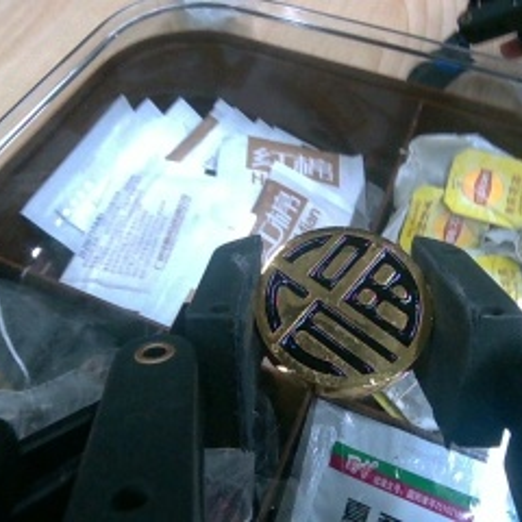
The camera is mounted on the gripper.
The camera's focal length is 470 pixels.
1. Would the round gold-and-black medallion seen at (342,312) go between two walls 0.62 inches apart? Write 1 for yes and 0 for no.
0
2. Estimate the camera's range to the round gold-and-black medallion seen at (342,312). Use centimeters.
9.0 centimeters
